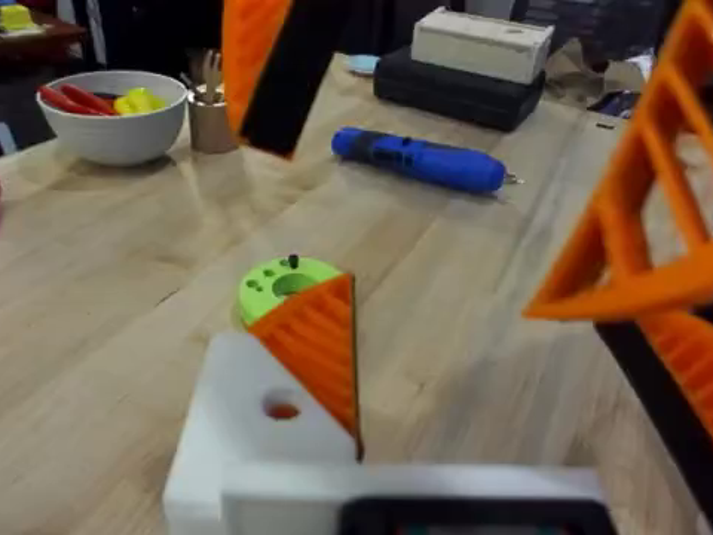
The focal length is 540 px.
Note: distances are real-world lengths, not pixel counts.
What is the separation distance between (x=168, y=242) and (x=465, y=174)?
32.0 centimetres

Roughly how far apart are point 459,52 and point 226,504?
82.2 cm

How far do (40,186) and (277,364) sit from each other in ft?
1.777

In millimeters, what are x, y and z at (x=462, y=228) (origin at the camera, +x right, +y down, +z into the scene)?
(109, -40, 558)

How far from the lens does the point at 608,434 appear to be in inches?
14.08

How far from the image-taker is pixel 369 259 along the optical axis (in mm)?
499

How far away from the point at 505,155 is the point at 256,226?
36.9 cm

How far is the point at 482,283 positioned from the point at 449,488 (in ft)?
1.354

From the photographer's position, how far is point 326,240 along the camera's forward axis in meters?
0.518

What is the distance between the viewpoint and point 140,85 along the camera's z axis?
64.3cm

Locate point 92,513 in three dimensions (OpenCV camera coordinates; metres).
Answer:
(-0.140, 0.130, 0.284)

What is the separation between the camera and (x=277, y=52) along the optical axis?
163 millimetres

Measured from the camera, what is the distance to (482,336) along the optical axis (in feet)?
1.393

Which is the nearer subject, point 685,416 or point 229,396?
point 229,396

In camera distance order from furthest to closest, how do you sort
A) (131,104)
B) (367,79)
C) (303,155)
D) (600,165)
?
1. (367,79)
2. (600,165)
3. (303,155)
4. (131,104)

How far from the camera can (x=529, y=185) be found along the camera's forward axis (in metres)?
0.654

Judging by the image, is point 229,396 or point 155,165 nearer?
point 229,396

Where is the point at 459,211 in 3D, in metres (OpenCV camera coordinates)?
(0.111, -0.060, 0.584)

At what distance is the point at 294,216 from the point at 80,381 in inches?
10.29

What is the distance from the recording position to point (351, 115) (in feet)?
2.611

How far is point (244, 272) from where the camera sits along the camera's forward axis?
0.465m

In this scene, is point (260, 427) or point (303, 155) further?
point (303, 155)

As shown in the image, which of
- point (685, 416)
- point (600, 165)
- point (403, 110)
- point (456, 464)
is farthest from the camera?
point (403, 110)
